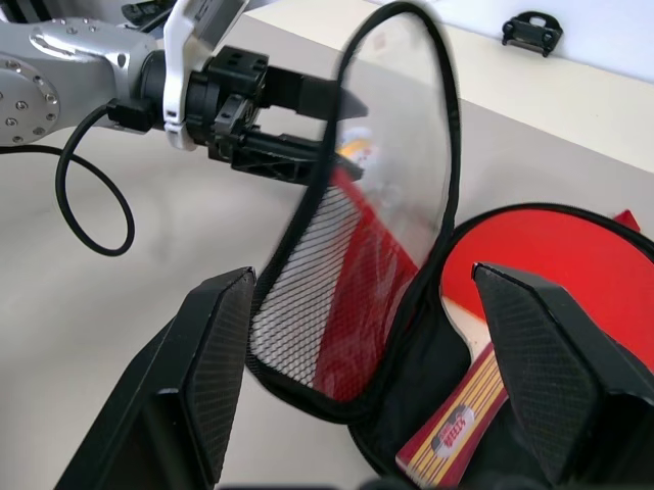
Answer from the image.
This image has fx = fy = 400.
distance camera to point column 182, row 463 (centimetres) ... 6.6
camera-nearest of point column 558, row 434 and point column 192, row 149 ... point column 558, row 434
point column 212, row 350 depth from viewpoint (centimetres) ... 7.1
